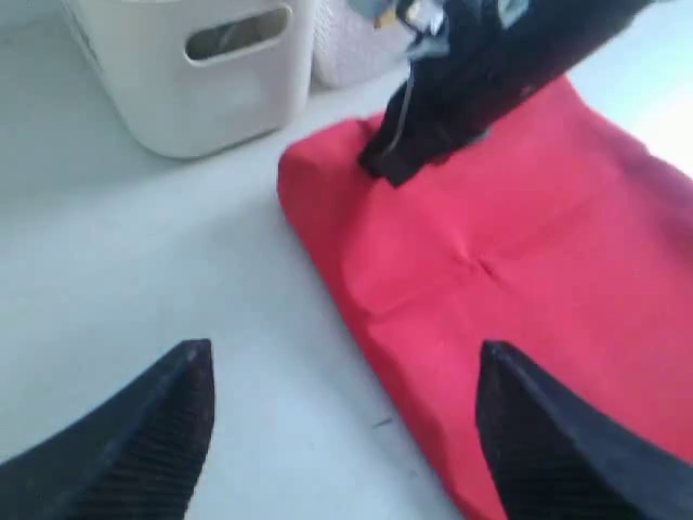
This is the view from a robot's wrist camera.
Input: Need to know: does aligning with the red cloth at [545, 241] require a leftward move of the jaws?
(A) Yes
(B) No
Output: (B) No
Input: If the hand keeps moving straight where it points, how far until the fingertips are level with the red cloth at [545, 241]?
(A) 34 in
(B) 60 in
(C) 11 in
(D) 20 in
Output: (C) 11 in
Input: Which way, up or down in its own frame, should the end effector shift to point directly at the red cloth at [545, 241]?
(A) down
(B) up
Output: (A) down
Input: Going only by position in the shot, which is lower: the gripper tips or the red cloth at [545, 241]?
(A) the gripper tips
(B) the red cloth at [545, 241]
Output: (A) the gripper tips
